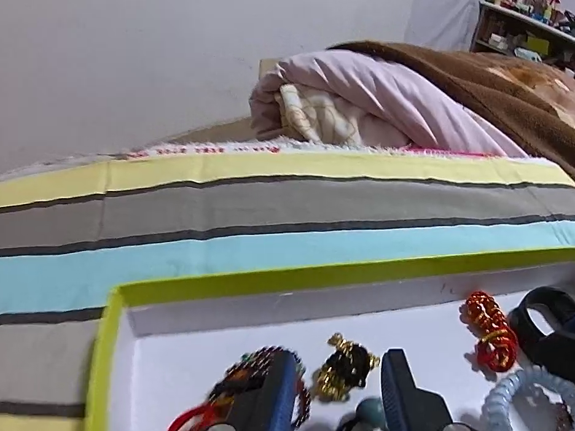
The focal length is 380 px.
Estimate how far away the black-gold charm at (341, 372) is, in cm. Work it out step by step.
Actual span ~ 1.9 cm
Endpoints: (324, 363), (364, 384)
Apparent span = sqrt((364 - 324)**2 + (384 - 363)**2) = 45 px
Depth = focal length * actual span / apparent span = 380 * 1.9 / 45 = 16.0 cm
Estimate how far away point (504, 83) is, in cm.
58.4
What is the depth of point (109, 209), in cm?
21.2
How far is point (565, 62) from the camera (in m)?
1.753
